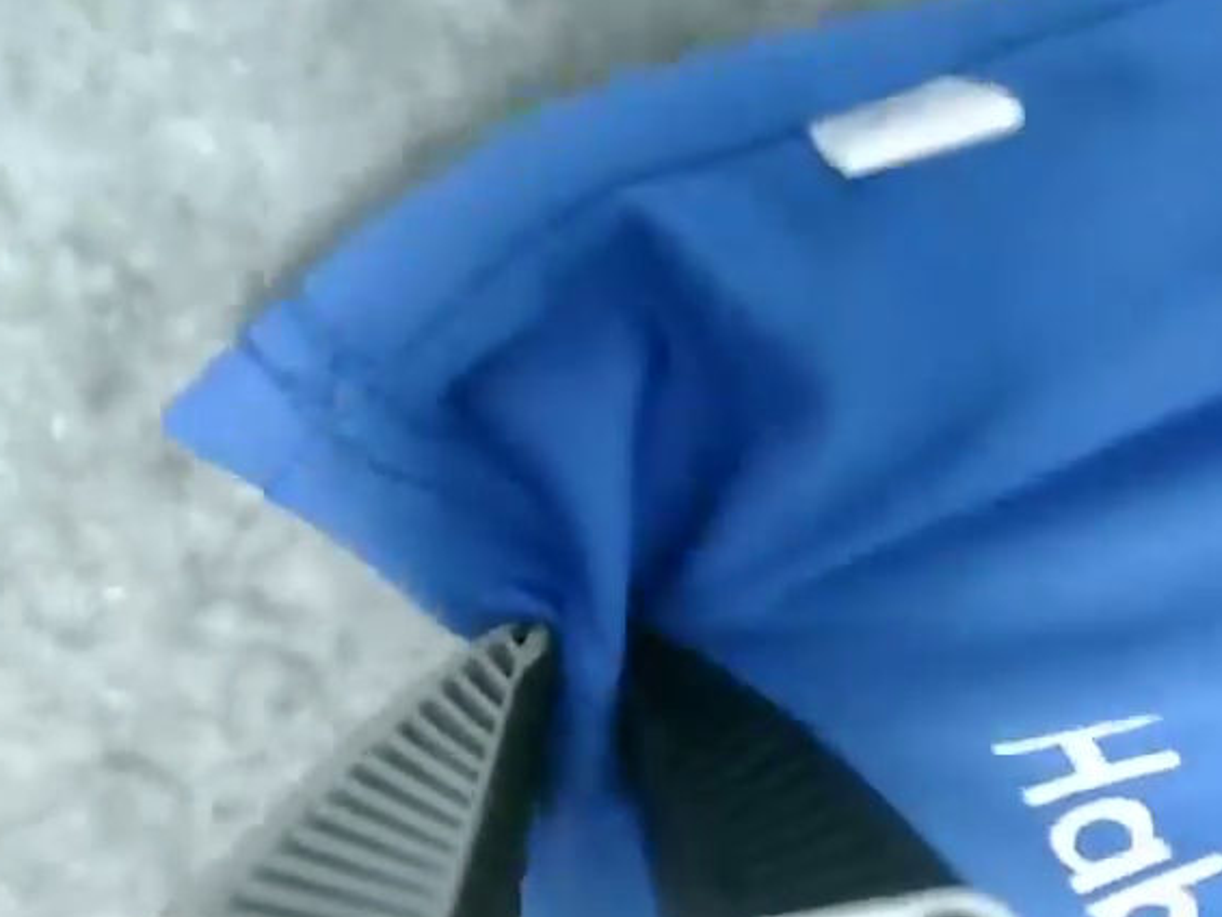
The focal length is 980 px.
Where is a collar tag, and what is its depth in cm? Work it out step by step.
Pixel: (915, 124)
Edges: (818, 152), (1013, 95)
Size in pixels = √((1013 - 818)² + (152 - 95)²) = 203 px
Physical size ≈ 2.3 cm
Depth = focal length · physical size / size in pixels = 980 · 2.3 / 203 = 11.1 cm
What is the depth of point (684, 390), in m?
0.126
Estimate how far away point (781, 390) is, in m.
0.122
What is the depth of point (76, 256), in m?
0.131
